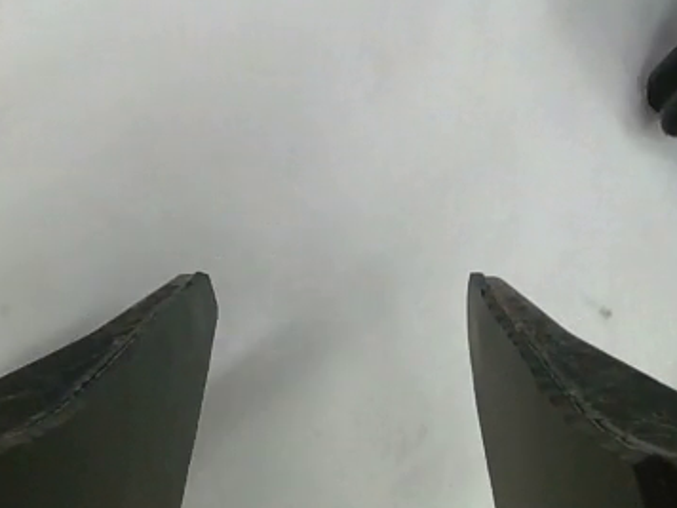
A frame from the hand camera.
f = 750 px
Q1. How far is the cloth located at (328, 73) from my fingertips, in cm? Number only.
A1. 8.3

